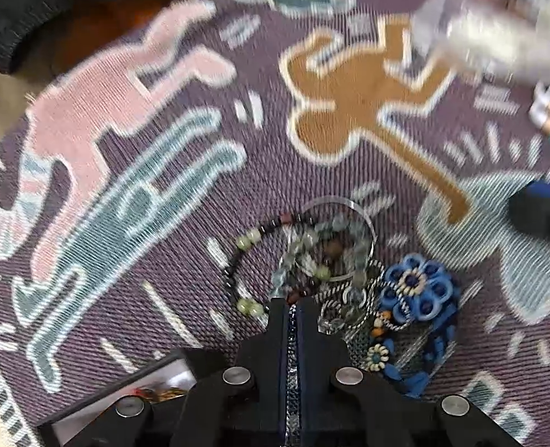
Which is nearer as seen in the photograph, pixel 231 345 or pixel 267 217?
pixel 231 345

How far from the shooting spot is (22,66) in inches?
13.02

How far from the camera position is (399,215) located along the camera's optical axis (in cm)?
20.0

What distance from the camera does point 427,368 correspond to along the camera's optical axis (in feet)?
0.522

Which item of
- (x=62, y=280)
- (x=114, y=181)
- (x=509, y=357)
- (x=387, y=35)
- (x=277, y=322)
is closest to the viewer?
(x=277, y=322)

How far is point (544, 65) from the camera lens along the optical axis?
17.4 centimetres

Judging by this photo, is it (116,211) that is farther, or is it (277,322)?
(116,211)

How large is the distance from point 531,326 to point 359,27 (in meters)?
0.275

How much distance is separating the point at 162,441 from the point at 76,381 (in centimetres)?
16.8

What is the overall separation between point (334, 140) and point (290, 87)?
0.058 meters

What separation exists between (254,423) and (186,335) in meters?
0.128

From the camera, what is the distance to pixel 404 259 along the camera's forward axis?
7.20 inches

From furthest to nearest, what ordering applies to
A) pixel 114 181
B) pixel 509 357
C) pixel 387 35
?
pixel 387 35
pixel 114 181
pixel 509 357

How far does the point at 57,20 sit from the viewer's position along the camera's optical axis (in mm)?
348

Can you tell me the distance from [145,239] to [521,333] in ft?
0.809

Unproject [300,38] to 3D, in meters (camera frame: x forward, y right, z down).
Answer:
(0.265, 0.021, -0.160)

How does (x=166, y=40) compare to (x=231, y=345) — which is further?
(x=166, y=40)

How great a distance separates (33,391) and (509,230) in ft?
1.150

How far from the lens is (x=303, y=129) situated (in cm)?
22.9

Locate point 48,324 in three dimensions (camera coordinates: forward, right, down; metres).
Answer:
(0.199, -0.163, 0.072)

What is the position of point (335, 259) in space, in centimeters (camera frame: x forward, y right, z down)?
(19.5, 3.5, 2.1)

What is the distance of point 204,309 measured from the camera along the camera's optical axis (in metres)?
0.193

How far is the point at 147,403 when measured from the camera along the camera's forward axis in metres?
0.070
